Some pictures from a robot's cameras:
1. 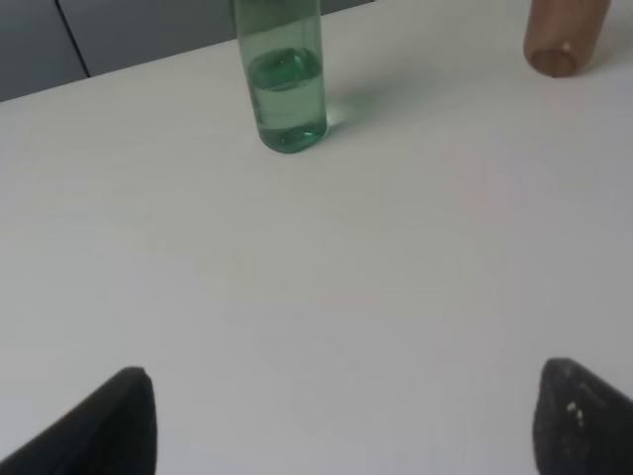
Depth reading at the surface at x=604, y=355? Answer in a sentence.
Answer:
I'd estimate 13.8 inches.
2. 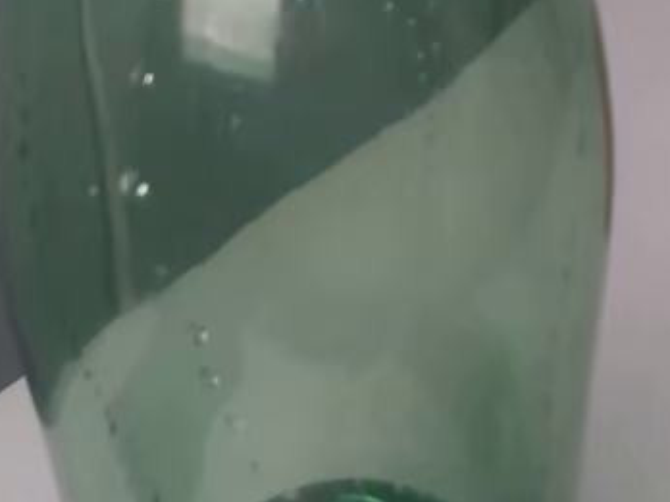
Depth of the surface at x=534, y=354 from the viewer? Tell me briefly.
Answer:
12.5 inches or so.
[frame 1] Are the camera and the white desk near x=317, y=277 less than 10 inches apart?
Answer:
nope
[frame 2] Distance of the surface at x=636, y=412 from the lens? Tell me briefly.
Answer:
About 11.8 inches.
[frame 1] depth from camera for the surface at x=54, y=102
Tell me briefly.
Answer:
Roughly 23.1 inches.
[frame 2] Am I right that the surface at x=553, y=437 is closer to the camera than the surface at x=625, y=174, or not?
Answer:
yep
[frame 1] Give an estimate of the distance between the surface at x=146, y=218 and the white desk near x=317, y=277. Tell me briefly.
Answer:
Just about 6.1 inches.
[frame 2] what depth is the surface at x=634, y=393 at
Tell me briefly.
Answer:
Close to 12.1 inches.
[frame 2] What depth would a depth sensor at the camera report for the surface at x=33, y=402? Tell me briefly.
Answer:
About 12.2 inches.
